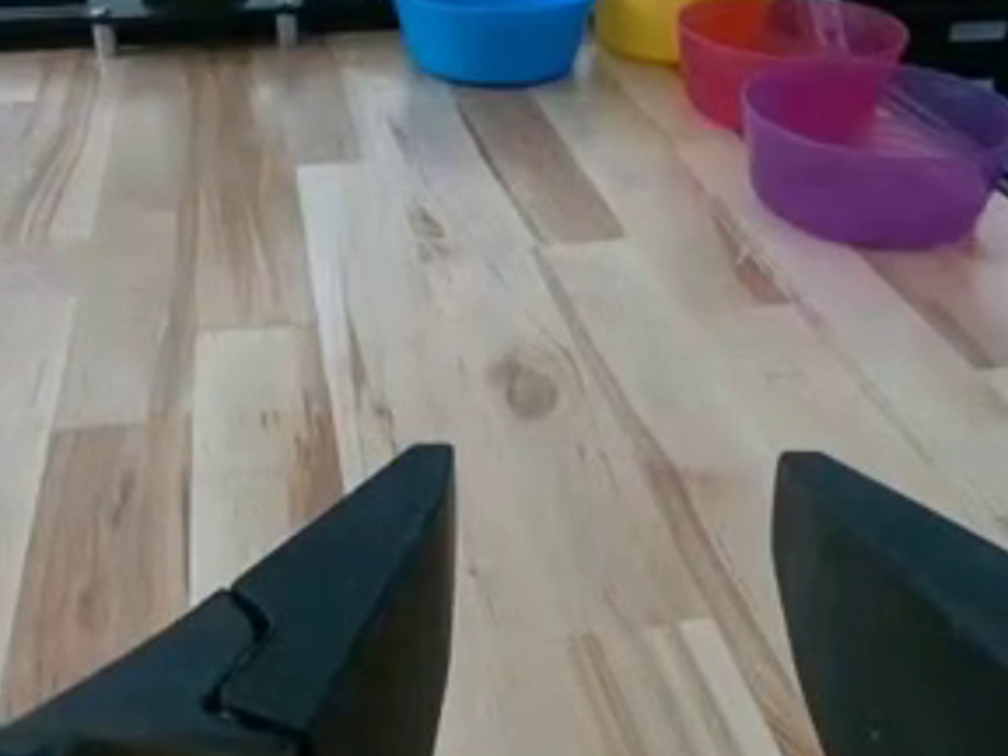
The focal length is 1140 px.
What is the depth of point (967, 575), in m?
0.077
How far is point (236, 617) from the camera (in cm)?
7.2
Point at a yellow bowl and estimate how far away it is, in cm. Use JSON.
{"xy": [645, 12], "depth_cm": 66.0}
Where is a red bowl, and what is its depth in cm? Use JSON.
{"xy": [733, 19], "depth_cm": 60.9}
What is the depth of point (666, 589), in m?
0.306
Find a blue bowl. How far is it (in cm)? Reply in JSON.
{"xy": [477, 33], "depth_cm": 62.7}
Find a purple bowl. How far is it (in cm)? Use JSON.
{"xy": [855, 194], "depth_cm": 45.9}
